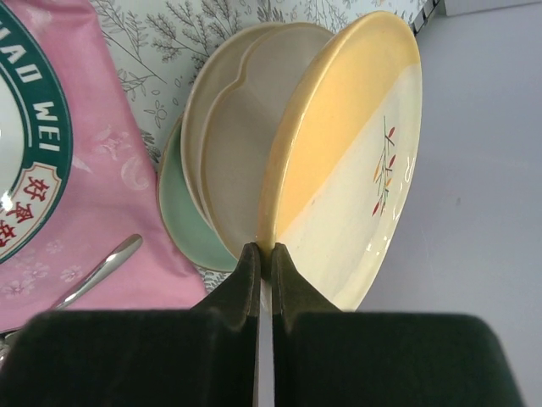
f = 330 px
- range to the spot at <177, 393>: 29 mm.
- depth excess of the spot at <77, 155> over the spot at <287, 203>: 84 mm.
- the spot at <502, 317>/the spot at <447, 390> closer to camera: The spot at <447, 390>.
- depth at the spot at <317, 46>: 275 mm.
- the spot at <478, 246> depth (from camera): 311 mm.
